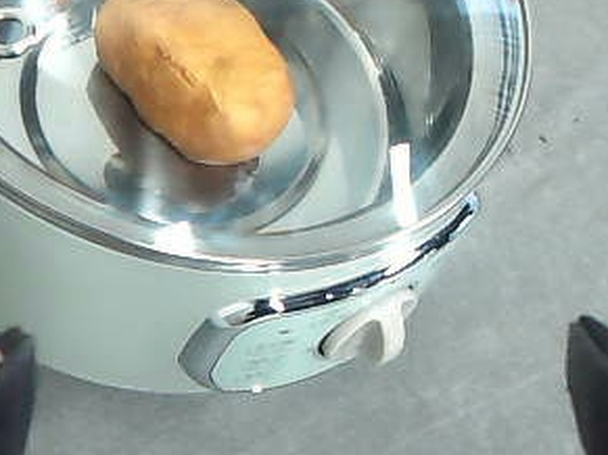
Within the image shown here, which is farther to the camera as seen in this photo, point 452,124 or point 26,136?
point 26,136

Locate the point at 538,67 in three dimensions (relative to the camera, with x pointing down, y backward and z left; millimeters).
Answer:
(-95, -554, -139)

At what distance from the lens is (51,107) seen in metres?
0.40

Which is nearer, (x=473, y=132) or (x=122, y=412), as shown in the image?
(x=473, y=132)

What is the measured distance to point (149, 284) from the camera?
29.6cm

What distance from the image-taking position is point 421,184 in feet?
1.08

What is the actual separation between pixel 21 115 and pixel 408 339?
0.660 feet

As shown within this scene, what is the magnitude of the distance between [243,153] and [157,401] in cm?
11.2

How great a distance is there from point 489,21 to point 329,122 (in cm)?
9.9

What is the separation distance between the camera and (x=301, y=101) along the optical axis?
0.44 metres

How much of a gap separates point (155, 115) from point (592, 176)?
0.866 ft

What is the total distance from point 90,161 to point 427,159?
0.488 ft

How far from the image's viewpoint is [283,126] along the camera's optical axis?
0.38 meters

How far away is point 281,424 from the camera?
0.42 metres

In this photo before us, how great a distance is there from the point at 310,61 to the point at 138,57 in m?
0.10

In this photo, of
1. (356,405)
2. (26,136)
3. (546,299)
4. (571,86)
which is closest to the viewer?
(26,136)

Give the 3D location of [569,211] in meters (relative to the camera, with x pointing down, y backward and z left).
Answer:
(-0.009, -0.511, -0.143)

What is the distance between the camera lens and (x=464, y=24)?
38.6cm

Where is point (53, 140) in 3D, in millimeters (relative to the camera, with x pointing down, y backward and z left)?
(-36, -397, 105)

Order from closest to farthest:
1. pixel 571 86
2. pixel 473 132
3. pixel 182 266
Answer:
pixel 182 266
pixel 473 132
pixel 571 86

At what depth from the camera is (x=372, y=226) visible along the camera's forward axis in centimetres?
31.6

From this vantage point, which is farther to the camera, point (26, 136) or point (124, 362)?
point (26, 136)

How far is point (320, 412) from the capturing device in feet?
1.39
